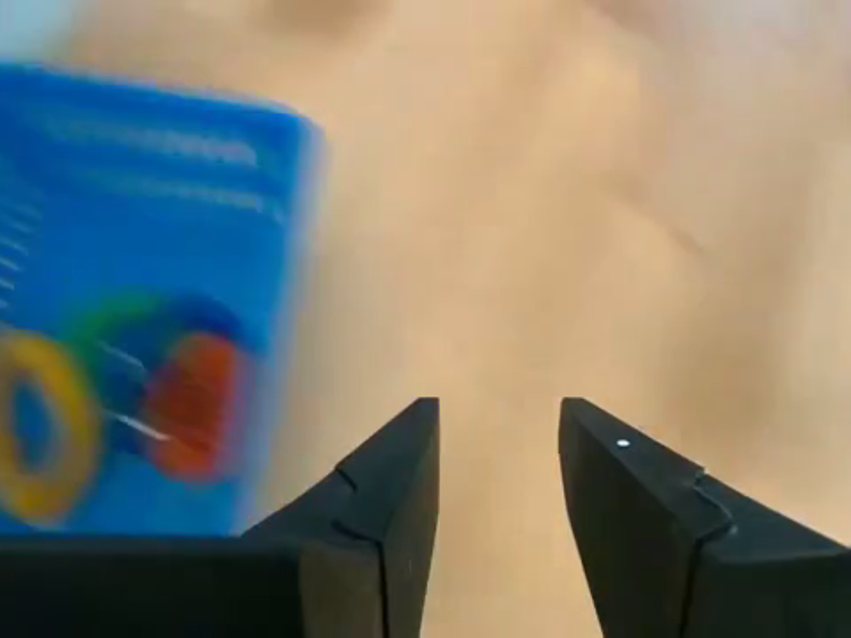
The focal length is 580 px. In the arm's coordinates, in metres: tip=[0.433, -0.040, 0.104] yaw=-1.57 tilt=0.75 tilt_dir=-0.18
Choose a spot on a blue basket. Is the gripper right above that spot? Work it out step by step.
Blue basket: at (82, 188)
Where the gripper would land: (424, 485)
Offset right in the picture ≈ -0.133 m
Offset up in the picture ≈ 0.104 m
Picture right, in the arm's axes = (cos(yaw), sin(yaw)) = (cos(-1.57), sin(-1.57)) = (0.001, -1.000)
Picture up, in the arm's axes = (-sin(yaw), cos(yaw)) = (1.000, 0.001)
Move = offset right × picture right + offset up × picture up = -0.133 × (0.001, -1.000) + 0.104 × (1.000, 0.001) = (0.104, 0.133) m
Target = tip + move = (0.433, -0.040) + (0.104, 0.133) = (0.537, 0.093) m
Length of the move = √(0.104² + 0.133²) = 0.169 m
Lined up (within 0.02 m)? 0.169 ≥ 0.02, so no
